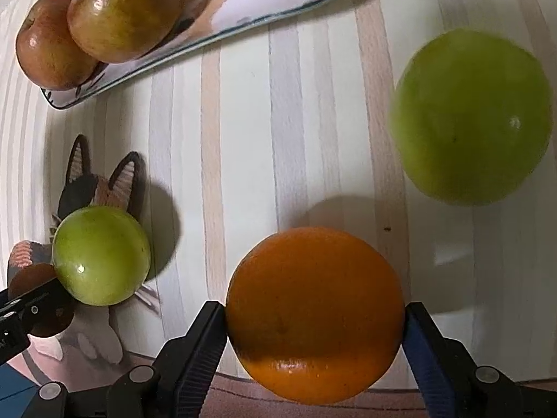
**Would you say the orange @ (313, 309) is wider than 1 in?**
yes

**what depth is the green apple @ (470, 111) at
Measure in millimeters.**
80 mm

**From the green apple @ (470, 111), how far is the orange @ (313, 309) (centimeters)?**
6.9 cm

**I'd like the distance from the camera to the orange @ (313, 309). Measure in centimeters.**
9.0 cm

